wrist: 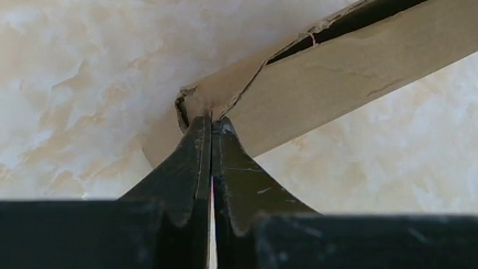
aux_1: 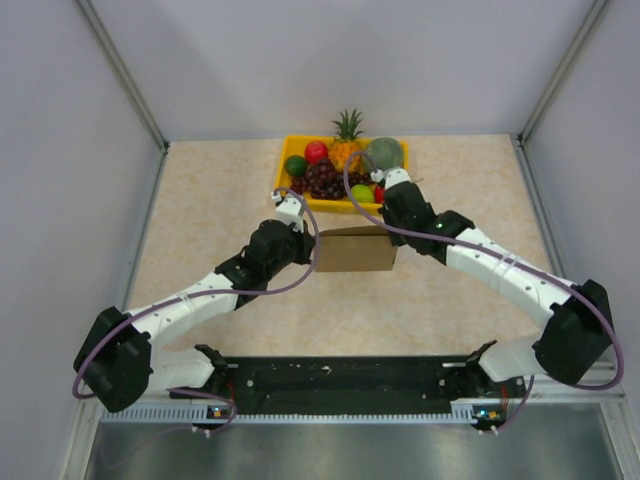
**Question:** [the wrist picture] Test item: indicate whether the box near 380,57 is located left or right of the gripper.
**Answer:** right

